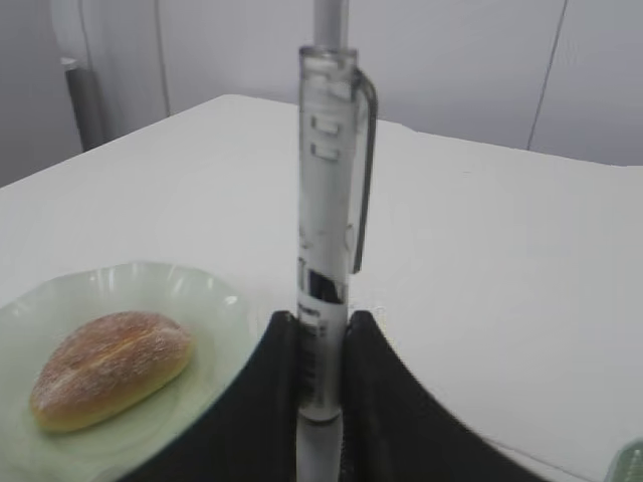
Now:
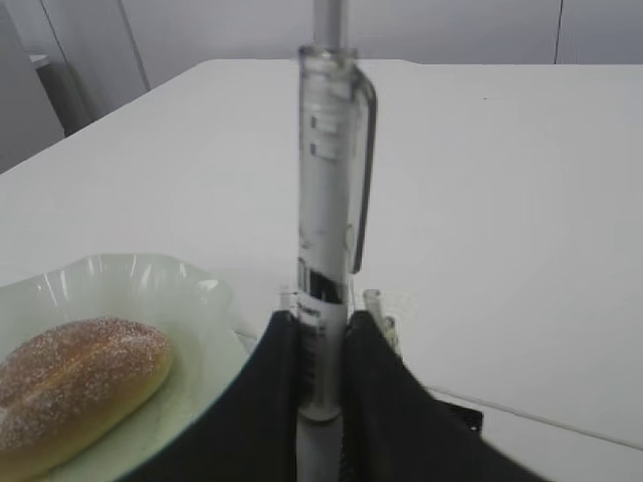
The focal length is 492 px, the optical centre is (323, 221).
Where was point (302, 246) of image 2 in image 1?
moved
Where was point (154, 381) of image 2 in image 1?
[180, 366]
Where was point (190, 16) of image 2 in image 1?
[219, 53]
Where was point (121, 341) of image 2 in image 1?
[161, 331]
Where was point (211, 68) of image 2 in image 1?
[231, 103]
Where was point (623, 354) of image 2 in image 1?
[536, 393]
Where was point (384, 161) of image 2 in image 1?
[375, 213]
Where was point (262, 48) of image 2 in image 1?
[279, 92]
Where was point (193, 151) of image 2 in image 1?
[212, 179]
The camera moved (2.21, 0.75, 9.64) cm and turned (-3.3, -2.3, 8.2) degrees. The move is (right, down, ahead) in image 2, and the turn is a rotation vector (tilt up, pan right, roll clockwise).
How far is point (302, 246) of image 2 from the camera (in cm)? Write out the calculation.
Match in image 1: it moved, so can't triangulate
Depth ≈ 10.1 cm
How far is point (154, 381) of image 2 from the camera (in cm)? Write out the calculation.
Match in image 1: (180, 366)
Lens distortion: small
With the camera's turn undone = (180, 366) rotated by (3.3, 2.3, -8.2) degrees = (223, 351)
Disparity in x = 223 - 154 = 69 px
Pixels from centre = 223 - 323 = -100 px
Depth = (focal length × move right - pixels from centre × move ahead) / disparity = (492 × 2.21 - (-100) × 9.64) / 69 = (1087.32 - (-964)) / 69 = 2051.32 / 69 = 29.7 cm
